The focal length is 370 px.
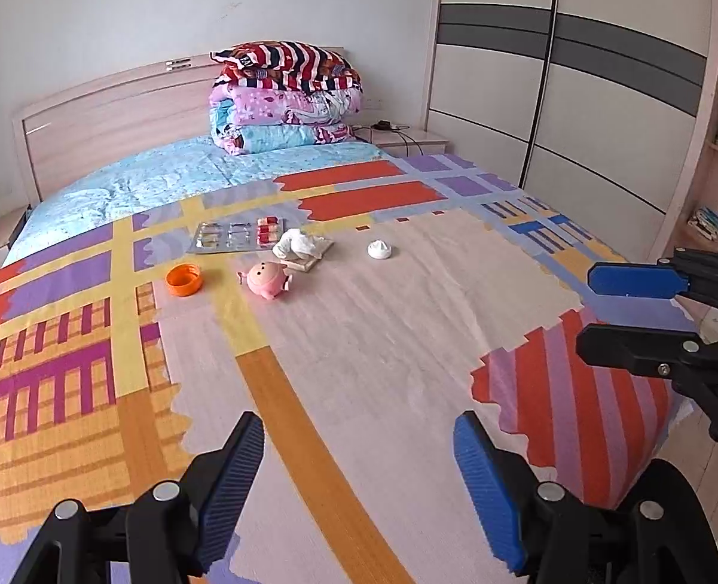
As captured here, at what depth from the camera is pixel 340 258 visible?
332 mm

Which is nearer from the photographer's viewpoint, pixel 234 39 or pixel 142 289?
pixel 142 289

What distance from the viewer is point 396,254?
34.4 centimetres

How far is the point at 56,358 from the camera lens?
0.697 feet

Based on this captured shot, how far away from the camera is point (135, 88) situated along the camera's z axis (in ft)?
4.402

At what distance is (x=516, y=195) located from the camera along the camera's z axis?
0.501m

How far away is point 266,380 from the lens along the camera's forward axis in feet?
0.728

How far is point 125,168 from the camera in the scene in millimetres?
1416

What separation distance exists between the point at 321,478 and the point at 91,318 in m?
0.234

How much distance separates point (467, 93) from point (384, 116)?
0.559 m

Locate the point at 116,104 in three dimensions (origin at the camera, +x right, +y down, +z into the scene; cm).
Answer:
(-116.8, -94.8, 132.9)

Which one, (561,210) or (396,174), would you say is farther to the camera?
(561,210)

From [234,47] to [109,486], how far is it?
72.16 inches

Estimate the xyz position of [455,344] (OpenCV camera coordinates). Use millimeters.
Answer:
(70, 38, 259)

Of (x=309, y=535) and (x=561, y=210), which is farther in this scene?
(x=561, y=210)

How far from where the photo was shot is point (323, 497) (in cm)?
16.7

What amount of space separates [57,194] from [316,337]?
183.0 centimetres

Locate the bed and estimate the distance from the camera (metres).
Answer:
(350, 373), 0.232 metres
